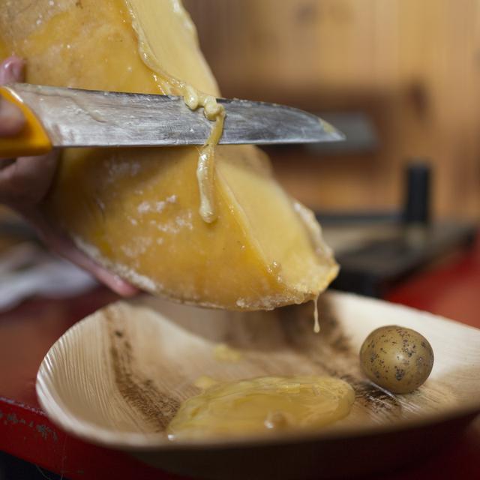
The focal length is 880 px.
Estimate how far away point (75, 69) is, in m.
0.485
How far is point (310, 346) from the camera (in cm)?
53.3
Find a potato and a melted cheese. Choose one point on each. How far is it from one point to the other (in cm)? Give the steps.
Potato: pixel (397, 358), depth ≈ 45.5 cm
Melted cheese: pixel (262, 407), depth ≈ 42.5 cm
Gap across the image ≈ 7.3 cm
Depth gap = 45.5 − 42.5 = 3.0 cm
Straight-line distance = √(gap across the image² + depth gap²) = √(7.3² + 3.0²) = 7.9 cm
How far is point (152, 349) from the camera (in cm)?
52.5
